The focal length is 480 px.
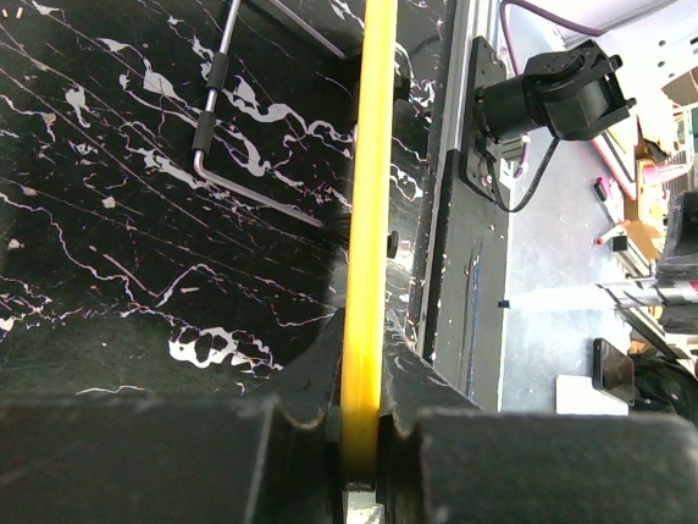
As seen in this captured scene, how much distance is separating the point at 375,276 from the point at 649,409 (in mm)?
1101

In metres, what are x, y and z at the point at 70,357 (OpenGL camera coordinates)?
(-0.138, -0.047, -0.239)

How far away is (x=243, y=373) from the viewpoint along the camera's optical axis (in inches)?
11.98

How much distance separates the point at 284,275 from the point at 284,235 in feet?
0.09

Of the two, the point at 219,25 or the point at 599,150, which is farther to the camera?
the point at 599,150

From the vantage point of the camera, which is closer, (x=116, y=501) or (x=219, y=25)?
(x=116, y=501)

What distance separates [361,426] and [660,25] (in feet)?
1.59

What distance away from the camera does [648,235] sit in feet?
8.18

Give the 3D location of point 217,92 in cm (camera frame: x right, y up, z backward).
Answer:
(-8.6, 11.1, -31.2)

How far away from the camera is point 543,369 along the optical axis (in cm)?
59.3

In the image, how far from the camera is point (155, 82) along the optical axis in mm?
285

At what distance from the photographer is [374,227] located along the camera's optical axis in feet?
0.28

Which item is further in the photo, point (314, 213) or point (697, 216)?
point (314, 213)

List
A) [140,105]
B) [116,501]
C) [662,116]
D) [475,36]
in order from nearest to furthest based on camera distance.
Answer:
1. [116,501]
2. [140,105]
3. [475,36]
4. [662,116]

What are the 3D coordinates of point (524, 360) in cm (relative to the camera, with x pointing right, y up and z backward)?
(20.9, -11.8, -55.9)

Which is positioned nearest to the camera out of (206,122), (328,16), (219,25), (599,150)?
(206,122)

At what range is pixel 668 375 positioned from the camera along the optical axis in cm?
97.7

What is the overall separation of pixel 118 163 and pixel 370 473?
9.67 inches

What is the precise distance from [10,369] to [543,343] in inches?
21.95

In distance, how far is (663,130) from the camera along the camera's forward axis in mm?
2618

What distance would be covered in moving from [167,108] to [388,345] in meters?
0.24

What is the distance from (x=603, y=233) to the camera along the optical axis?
2.683 feet

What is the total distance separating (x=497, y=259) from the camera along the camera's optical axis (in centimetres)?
53.9
